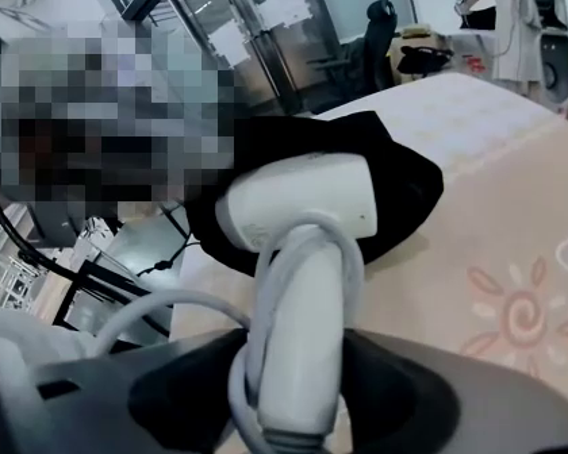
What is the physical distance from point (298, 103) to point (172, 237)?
2308 millimetres

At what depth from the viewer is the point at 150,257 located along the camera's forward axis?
1.872 metres

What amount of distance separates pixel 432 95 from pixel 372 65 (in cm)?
116.8

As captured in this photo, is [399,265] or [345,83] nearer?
[399,265]

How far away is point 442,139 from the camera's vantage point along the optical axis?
0.227 m

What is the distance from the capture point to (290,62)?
2.122 meters

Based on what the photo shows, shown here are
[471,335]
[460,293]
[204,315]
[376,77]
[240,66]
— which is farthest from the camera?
[240,66]

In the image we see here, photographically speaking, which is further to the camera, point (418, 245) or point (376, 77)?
point (376, 77)

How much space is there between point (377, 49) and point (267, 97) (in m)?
1.916

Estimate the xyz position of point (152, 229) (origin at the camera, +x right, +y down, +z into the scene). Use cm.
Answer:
(-160.6, 2.2, 226.7)

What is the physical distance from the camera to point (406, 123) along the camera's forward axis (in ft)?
0.928

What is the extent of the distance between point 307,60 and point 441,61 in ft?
5.210

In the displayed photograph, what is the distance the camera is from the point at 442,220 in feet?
0.540

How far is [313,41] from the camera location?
1.838 metres

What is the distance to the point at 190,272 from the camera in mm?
275

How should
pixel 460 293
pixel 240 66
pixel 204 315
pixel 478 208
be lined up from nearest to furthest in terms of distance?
pixel 460 293 < pixel 478 208 < pixel 204 315 < pixel 240 66

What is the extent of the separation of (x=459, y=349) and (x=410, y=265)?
0.077 meters

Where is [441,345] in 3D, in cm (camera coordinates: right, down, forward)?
(11.0, 8.4, 10.9)

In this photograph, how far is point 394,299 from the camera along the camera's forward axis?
0.477 feet

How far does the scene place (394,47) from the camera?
4.005ft

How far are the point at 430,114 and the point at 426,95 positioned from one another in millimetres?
96

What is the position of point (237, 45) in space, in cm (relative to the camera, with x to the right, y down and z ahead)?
(-61.4, -228.9, 205.5)

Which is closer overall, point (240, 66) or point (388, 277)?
point (388, 277)
